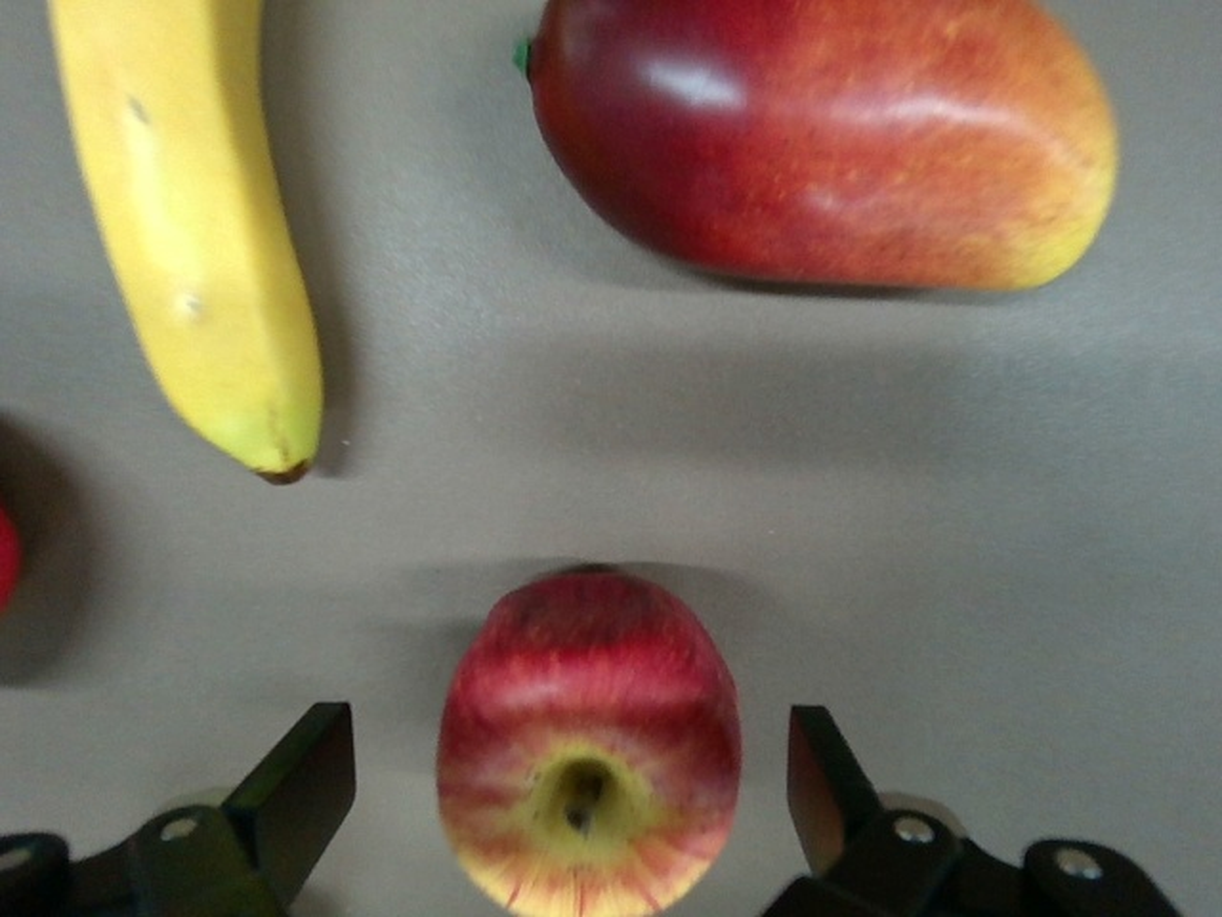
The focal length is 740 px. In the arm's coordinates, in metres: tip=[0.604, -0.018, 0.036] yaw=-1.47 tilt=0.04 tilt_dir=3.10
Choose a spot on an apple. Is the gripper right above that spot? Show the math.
Apple: at (592, 740)
Where the gripper would land: (570, 746)
Error right in the picture ≈ 0.006 m
Error up in the picture ≈ 0.012 m
Picture right, in the arm's axes = (cos(yaw), sin(yaw)) = (cos(-1.47), sin(-1.47)) = (0.101, -0.995)
Picture up, in the arm's axes = (-sin(yaw), cos(yaw)) = (0.995, 0.101)
Move = error right * picture right + error up * picture up = 0.006 * (0.101, -0.995) + 0.012 * (0.995, 0.101) = (0.013, -0.005) m
Goal = tip + move = (0.604, -0.018) + (0.013, -0.005) = (0.617, -0.023) m
Distance to move = sqrt(0.013^2 + (-0.005)^2) = 0.014 m
Lined up (within 0.02 m)? 0.014 < 0.02, so yes
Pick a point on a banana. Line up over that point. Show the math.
Banana: at (159, 75)
Where the gripper would land: (570, 746)
Error right in the picture ≈ -0.077 m
Error up in the picture ≈ 0.142 m
Picture right, in the arm's axes = (cos(yaw), sin(yaw)) = (cos(-1.47), sin(-1.47)) = (0.101, -0.995)
Picture up, in the arm's axes = (-sin(yaw), cos(yaw)) = (0.995, 0.101)
Move = error right * picture right + error up * picture up = -0.077 * (0.101, -0.995) + 0.142 * (0.995, 0.101) = (0.134, 0.091) m
Goal = tip + move = (0.604, -0.018) + (0.134, 0.091) = (0.738, 0.073) m
Distance to move = sqrt(0.134^2 + 0.091^2) = 0.162 m
Already lined up (within 0.02 m)? 0.162 >= 0.02, so no
